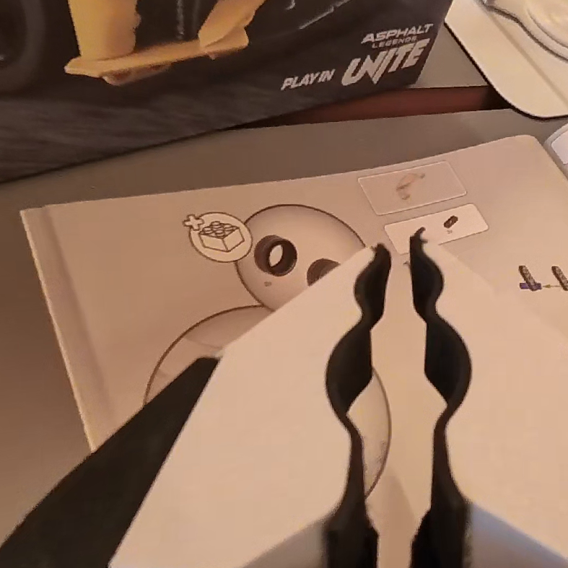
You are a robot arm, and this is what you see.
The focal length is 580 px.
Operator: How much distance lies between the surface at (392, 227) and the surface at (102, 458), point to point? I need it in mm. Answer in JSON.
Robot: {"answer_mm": 200}
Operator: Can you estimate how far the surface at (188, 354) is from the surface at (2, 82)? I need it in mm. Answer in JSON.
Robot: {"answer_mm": 100}
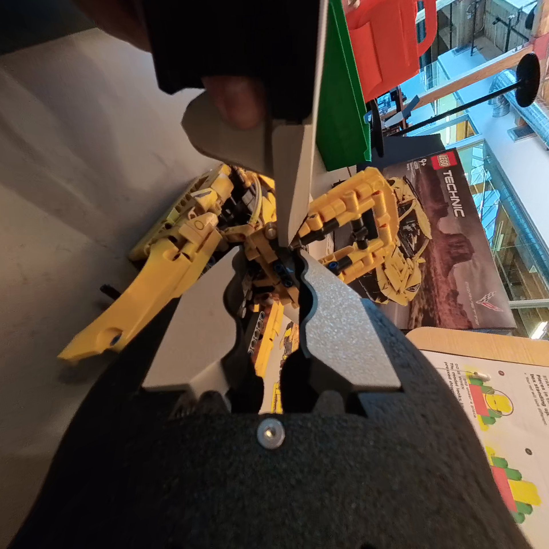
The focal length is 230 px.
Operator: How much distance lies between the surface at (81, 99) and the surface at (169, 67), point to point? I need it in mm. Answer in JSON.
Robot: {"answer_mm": 98}
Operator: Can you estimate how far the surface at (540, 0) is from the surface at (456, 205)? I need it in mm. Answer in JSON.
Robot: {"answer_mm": 5708}
